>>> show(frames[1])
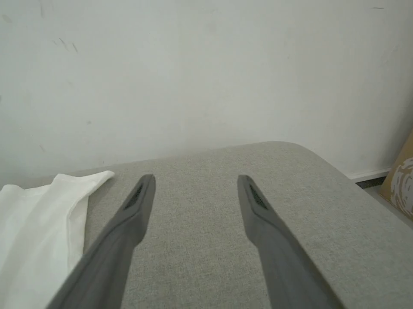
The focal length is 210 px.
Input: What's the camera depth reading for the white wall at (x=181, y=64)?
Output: It's about 18.5 inches away.
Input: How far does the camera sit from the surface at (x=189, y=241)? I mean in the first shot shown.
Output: Depth: 9.2 inches.
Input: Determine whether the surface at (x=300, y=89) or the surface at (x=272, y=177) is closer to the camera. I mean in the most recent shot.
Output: Closer: the surface at (x=272, y=177)
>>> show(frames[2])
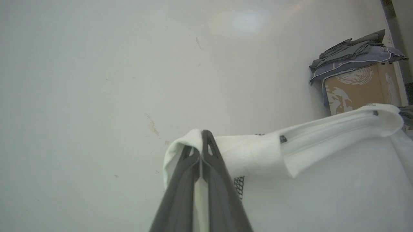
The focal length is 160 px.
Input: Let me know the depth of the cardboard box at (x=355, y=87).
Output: 33.5 inches.
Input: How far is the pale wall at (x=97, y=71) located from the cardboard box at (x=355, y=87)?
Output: It's about 48.2 inches.
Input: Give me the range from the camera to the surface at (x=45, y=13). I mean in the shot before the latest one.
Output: It's roughly 14.5 inches from the lens.
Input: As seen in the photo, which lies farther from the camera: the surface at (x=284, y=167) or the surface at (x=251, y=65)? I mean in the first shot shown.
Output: The surface at (x=251, y=65) is further.
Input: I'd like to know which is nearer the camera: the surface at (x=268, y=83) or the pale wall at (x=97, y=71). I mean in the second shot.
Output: The pale wall at (x=97, y=71) is closest.
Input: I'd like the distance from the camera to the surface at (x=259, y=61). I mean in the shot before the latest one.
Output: Roughly 20.4 inches.
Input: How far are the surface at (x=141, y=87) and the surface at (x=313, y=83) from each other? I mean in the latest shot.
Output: About 40.3 inches apart.
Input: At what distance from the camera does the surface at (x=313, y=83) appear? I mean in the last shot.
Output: I'd say 39.0 inches.
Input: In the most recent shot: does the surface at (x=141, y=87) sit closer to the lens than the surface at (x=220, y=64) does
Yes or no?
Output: yes
